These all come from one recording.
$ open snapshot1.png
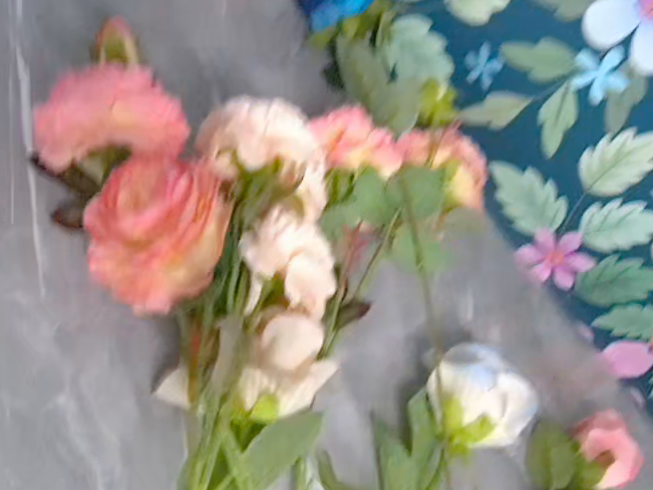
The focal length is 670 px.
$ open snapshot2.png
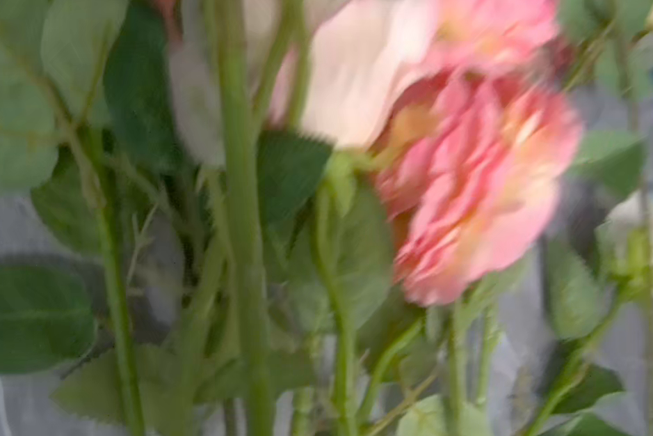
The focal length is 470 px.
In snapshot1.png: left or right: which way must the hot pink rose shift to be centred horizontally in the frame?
right
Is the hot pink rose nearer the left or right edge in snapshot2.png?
right
